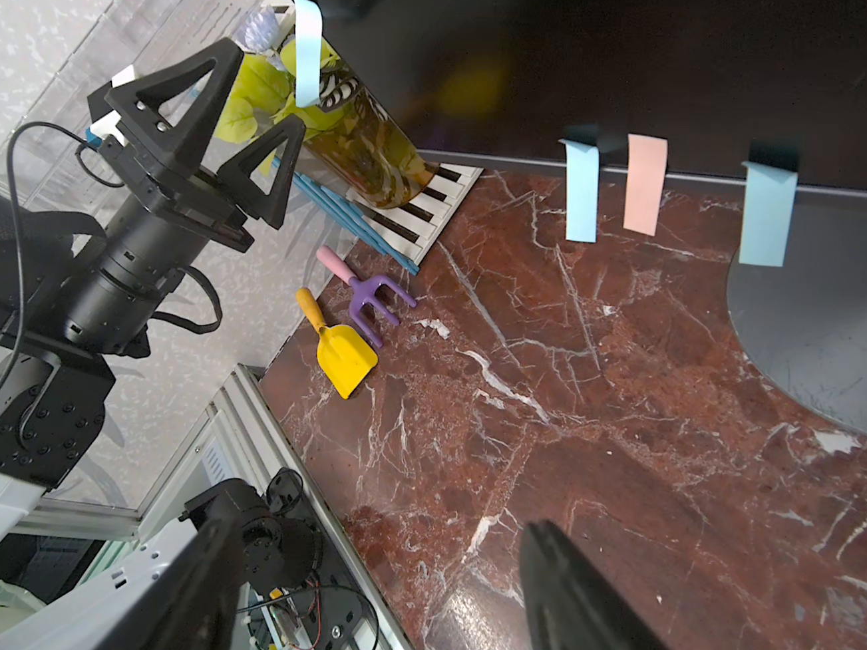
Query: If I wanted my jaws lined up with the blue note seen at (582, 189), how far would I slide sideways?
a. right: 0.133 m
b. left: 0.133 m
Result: a
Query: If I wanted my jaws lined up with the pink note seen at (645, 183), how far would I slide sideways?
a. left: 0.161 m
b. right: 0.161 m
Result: b
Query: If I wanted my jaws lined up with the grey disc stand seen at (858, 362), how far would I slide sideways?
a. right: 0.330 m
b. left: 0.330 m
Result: a
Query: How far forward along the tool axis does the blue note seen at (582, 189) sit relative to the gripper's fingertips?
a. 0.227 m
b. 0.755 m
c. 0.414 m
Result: a
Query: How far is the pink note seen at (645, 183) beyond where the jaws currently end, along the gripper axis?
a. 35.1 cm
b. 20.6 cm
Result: b
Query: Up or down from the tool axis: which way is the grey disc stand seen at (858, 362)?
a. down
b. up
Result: a
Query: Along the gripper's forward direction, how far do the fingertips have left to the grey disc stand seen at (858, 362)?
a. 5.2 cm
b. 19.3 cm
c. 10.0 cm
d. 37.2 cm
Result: b
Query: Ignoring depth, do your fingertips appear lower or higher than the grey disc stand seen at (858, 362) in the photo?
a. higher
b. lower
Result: b
